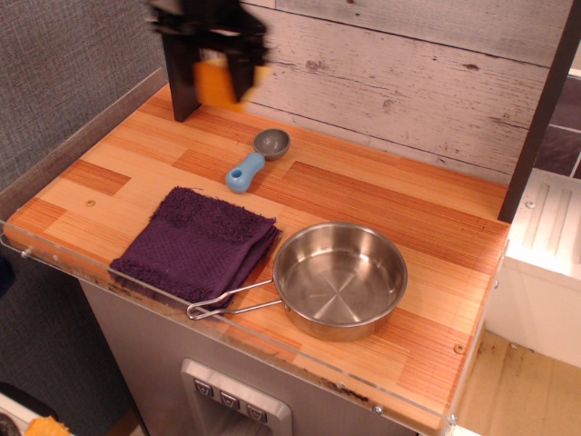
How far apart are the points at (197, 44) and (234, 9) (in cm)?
4.1
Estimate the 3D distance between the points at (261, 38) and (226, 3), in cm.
3.7
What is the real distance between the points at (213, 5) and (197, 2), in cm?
1.1
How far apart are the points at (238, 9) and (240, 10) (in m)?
0.002
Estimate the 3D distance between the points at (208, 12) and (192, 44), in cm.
4.6
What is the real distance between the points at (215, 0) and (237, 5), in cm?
2.5
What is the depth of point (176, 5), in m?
0.399
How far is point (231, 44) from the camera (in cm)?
39.7
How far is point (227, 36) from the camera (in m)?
0.403
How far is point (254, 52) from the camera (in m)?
0.389
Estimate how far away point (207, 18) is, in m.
0.378
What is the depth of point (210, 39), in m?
0.402
